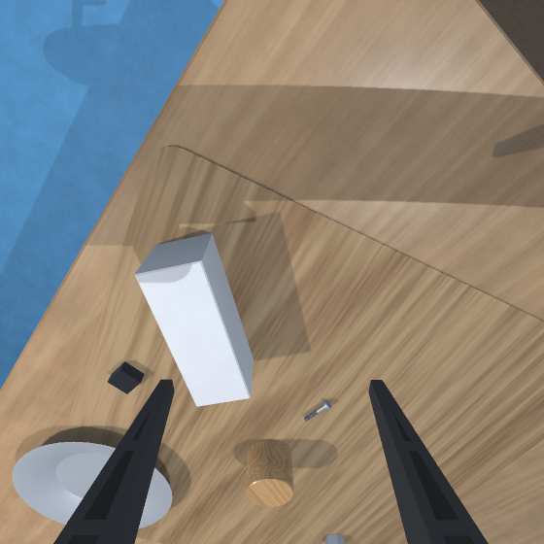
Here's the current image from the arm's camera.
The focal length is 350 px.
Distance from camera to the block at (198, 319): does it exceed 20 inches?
no
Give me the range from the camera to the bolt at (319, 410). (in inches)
12 inches
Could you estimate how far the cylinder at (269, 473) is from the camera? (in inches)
12 inches
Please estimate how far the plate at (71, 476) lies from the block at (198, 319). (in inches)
10 inches
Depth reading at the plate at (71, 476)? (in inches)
14 inches
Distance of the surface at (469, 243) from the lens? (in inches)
9 inches
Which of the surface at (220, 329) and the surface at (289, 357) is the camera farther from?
the surface at (289, 357)
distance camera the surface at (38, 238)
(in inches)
44 inches
